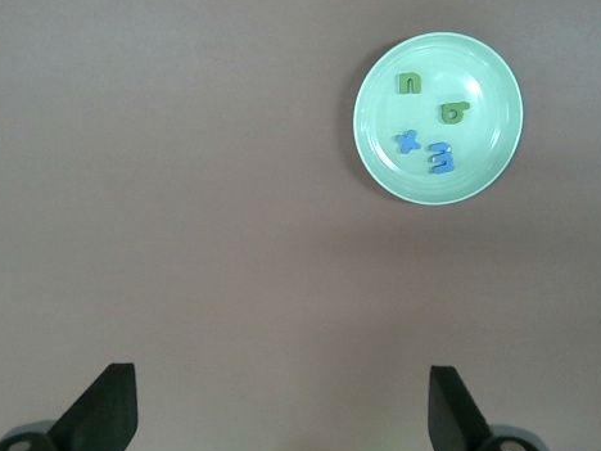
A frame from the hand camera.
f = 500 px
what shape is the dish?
Round, with a raised rim.
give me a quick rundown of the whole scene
A mint green plate sits toward the upper right of a plain grayish-brown surface, with two green and two blue letter-like pieces on it. Two dark gripper fingers poke in from the bottom left and bottom right. The rest of the surface is empty.
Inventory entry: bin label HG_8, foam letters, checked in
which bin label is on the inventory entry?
The bin label is HG_8.
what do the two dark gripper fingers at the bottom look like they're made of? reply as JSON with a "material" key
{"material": "plastic"}
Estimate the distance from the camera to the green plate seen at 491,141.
About 0.60 m.
